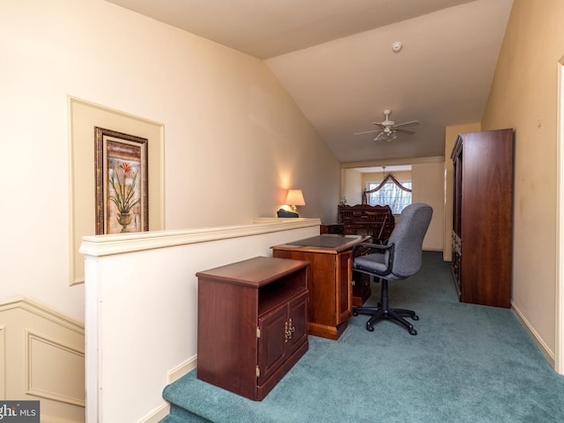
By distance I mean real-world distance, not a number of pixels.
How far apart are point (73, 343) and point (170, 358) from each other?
1054mm

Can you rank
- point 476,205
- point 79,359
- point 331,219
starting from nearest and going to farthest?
1. point 79,359
2. point 476,205
3. point 331,219

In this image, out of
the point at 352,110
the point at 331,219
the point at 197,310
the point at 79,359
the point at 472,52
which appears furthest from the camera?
the point at 331,219

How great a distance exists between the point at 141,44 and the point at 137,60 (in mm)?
175

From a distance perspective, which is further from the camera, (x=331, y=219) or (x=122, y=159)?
(x=331, y=219)

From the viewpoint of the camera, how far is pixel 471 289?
2769mm

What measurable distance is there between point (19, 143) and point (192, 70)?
1.87 metres

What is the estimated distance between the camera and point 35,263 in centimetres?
187

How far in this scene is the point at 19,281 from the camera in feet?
5.92

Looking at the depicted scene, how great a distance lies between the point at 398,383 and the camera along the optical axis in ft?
4.98

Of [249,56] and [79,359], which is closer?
[79,359]

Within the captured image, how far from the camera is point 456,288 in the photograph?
3.25 metres

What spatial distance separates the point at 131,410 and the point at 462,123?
6.17 meters

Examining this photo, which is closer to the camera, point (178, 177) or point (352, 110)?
point (178, 177)

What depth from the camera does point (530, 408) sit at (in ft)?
4.29

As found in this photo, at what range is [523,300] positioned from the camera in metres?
2.24

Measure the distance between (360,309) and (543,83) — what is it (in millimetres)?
2229

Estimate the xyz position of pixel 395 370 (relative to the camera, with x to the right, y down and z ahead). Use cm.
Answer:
(71, 98, 165)

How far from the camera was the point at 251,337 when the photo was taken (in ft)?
4.58

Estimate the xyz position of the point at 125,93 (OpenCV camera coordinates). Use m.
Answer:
(-1.37, -1.04, 2.42)

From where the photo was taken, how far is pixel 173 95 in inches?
113

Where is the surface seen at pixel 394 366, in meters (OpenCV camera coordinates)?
(0.72, 0.98, 1.69)

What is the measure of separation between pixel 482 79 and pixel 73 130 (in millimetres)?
5117
